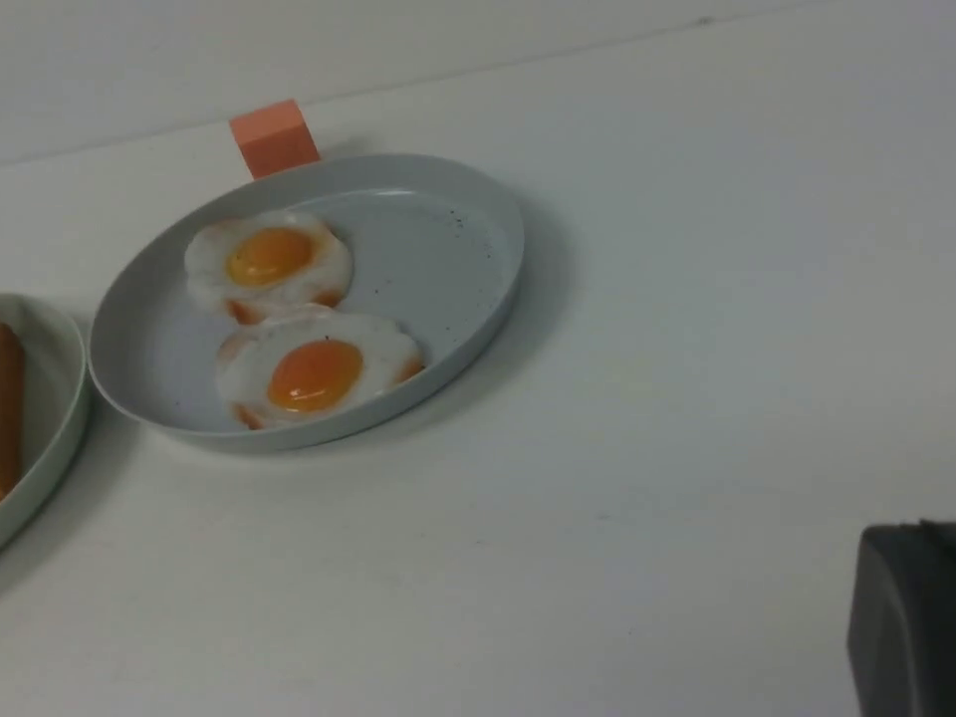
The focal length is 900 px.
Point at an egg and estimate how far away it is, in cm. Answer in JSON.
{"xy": [268, 260], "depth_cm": 41.2}
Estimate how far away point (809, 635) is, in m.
0.256
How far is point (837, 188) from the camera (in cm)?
40.5
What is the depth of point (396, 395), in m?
0.330
